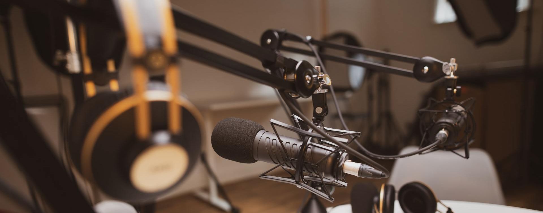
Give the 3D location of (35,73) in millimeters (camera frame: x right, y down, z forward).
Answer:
(-1498, -208, 2025)

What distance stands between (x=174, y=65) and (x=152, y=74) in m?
0.02

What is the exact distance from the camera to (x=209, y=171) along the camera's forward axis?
254cm

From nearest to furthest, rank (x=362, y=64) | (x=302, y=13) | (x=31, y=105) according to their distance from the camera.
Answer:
(x=362, y=64) → (x=31, y=105) → (x=302, y=13)

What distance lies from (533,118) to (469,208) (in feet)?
7.99

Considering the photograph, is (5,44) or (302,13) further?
(302,13)

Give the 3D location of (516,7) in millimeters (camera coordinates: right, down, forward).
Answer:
(1775, -714, 2309)

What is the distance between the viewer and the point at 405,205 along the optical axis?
82 centimetres

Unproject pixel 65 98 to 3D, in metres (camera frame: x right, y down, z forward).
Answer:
(-1.30, -0.05, 2.01)

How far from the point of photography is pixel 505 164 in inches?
112

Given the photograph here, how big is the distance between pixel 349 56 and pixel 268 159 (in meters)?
2.31

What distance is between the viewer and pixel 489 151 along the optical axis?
8.65 ft

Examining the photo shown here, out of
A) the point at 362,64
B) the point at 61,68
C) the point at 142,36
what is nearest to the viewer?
the point at 142,36

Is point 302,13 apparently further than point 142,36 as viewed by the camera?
Yes

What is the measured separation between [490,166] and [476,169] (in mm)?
50

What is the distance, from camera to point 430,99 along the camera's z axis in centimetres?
72

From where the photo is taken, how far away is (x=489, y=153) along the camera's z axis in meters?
2.64

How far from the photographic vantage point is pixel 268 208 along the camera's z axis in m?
2.37

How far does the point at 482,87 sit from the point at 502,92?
0.68ft

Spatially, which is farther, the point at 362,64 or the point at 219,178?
the point at 219,178

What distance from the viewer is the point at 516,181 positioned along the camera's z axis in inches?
105

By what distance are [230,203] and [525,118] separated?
7.92 ft

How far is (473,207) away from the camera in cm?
93
